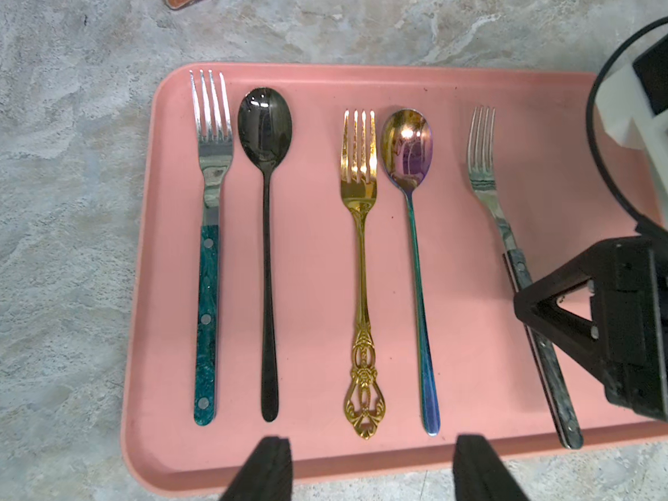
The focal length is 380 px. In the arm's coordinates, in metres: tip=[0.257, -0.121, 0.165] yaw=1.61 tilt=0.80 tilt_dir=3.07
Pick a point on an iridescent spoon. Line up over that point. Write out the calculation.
Iridescent spoon: at (407, 135)
Spot straight below the gripper: (346, 403)
Gap right in the image ≈ 0.040 m
Gap up in the image ≈ 0.169 m
Image right, in the arm's axes = (cos(yaw), sin(yaw)) = (cos(1.61), sin(1.61)) = (-0.039, 0.999)
Image up, in the arm's axes = (-sin(yaw), cos(yaw)) = (-0.999, -0.039)
Move = gap right × image right + gap up × image up = 0.040 × (-0.039, 0.999) + 0.169 × (-0.999, -0.039) = (-0.170, 0.033) m
New position = tip + move = (0.257, -0.121) + (-0.170, 0.033) = (0.087, -0.088) m
Distance to move = √((-0.170)² + 0.033²) = 0.173 m
Lined up to begin with (within 0.02 m)? 0.173 ≥ 0.02, so no
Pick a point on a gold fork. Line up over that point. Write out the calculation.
Gold fork: at (365, 407)
Spot straight below the gripper: (346, 403)
Gap right in the image ≈ 0.012 m
Gap up in the image ≈ -0.002 m
Image right, in the arm's axes = (cos(yaw), sin(yaw)) = (cos(1.61), sin(1.61)) = (-0.039, 0.999)
Image up, in the arm's axes = (-sin(yaw), cos(yaw)) = (-0.999, -0.039)
Move = gap right × image right + gap up × image up = 0.012 × (-0.039, 0.999) + (-0.002) × (-0.999, -0.039) = (0.002, 0.012) m
New position = tip + move = (0.257, -0.121) + (0.002, 0.012) = (0.259, -0.109) m
Distance to move = √(0.002² + 0.012²) = 0.012 m
Lined up to begin with (within 0.02 m)? 0.012 < 0.02, so yes
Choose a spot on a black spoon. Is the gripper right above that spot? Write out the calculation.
Black spoon: at (263, 111)
Spot straight below the gripper: (346, 403)
Gap right in the image ≈ -0.063 m
Gap up in the image ≈ 0.181 m
Image right, in the arm's axes = (cos(yaw), sin(yaw)) = (cos(1.61), sin(1.61)) = (-0.039, 0.999)
Image up, in the arm's axes = (-sin(yaw), cos(yaw)) = (-0.999, -0.039)
Move = gap right × image right + gap up × image up = -0.063 × (-0.039, 0.999) + 0.181 × (-0.999, -0.039) = (-0.178, -0.070) m
New position = tip + move = (0.257, -0.121) + (-0.178, -0.070) = (0.079, -0.191) m
Distance to move = √((-0.178)² + (-0.070)²) = 0.191 m
Lined up (within 0.02 m)? 0.191 ≥ 0.02, so no
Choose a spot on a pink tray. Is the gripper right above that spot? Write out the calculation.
Pink tray: at (472, 277)
Spot straight below the gripper: (346, 403)
Gap right in the image ≈ 0.089 m
Gap up in the image ≈ 0.078 m
Image right, in the arm's axes = (cos(yaw), sin(yaw)) = (cos(1.61), sin(1.61)) = (-0.039, 0.999)
Image up, in the arm's axes = (-sin(yaw), cos(yaw)) = (-0.999, -0.039)
Move = gap right × image right + gap up × image up = 0.089 × (-0.039, 0.999) + 0.078 × (-0.999, -0.039) = (-0.081, 0.086) m
New position = tip + move = (0.257, -0.121) + (-0.081, 0.086) = (0.176, -0.035) m
Distance to move = √((-0.081)² + 0.086²) = 0.118 m
Lined up (within 0.02 m)? 0.118 ≥ 0.02, so no
